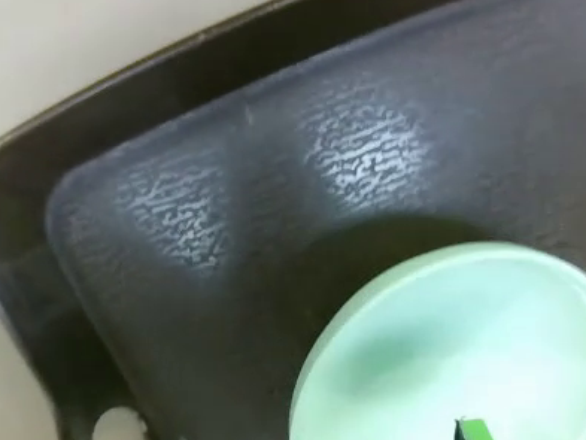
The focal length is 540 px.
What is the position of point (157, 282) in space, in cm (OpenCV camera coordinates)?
(-4.6, 2.1, 17.9)

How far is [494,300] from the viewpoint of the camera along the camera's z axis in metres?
0.173

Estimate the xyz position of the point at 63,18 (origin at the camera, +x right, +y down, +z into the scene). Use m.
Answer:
(-0.074, -0.066, 0.156)

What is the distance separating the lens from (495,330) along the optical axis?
0.177m

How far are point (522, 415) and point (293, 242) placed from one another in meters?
0.107

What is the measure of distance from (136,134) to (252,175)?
4.1 cm

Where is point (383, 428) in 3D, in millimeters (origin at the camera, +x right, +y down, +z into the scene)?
(32, 73, 178)

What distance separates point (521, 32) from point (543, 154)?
0.046 metres

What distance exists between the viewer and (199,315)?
183mm

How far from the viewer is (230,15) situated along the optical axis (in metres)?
0.165

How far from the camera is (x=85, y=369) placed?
179 millimetres

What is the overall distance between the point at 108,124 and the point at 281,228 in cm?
6.6

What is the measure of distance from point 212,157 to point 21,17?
8.0 cm

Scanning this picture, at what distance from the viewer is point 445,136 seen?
18.4 cm

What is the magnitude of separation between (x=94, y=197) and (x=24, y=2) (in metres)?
0.070

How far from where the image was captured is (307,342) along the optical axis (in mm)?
189

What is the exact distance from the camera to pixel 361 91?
0.179m

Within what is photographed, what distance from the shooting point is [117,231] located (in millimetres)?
174
